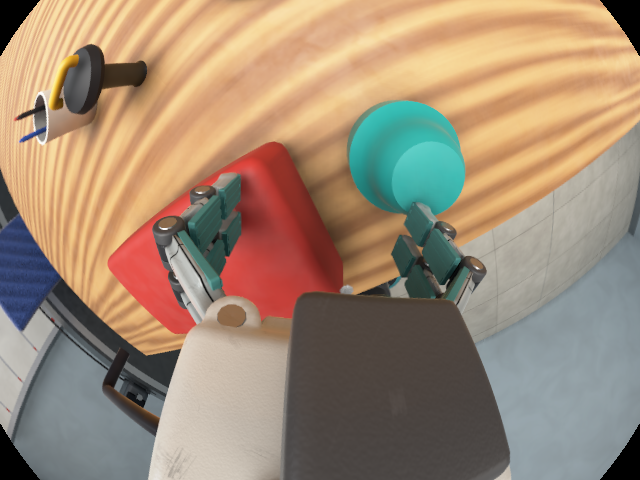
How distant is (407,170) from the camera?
133 mm

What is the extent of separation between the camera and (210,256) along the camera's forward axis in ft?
0.351

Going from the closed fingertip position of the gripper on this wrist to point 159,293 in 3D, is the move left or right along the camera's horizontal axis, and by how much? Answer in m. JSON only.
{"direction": "left", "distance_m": 0.216}

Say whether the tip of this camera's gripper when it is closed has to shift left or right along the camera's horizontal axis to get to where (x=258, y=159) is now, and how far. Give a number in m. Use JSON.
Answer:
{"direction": "left", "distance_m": 0.047}

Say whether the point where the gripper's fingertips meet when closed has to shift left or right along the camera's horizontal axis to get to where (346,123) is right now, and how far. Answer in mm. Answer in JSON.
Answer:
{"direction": "right", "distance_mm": 23}

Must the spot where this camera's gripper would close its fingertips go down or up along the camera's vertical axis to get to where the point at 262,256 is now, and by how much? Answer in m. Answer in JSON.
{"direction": "down", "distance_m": 0.028}

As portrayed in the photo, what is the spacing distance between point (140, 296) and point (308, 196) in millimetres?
290

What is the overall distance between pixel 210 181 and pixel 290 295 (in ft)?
0.410

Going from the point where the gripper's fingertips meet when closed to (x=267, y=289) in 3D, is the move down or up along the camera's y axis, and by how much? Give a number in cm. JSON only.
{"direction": "down", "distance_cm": 6.2}

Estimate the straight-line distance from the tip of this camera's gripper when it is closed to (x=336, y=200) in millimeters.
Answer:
101

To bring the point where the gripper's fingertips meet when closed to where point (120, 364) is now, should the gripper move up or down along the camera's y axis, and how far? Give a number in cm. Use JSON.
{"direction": "down", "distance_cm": 16.1}

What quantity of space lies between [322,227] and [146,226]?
191mm

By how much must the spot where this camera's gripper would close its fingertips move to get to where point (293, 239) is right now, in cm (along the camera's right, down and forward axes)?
(-2.3, 1.4, 2.3)

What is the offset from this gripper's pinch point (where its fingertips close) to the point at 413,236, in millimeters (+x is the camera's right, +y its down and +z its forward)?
(59, 12, -12)

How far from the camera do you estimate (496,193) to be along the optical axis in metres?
0.216

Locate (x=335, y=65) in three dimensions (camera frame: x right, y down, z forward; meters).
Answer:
(0.014, -0.162, 0.162)

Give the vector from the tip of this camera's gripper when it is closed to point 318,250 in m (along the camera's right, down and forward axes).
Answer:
(-0.004, 0.024, 0.051)

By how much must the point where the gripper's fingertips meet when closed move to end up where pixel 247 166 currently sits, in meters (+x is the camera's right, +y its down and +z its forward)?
(-0.053, -0.036, -0.007)

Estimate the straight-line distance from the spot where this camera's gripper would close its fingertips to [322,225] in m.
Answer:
0.089

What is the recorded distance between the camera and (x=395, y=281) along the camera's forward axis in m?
1.107
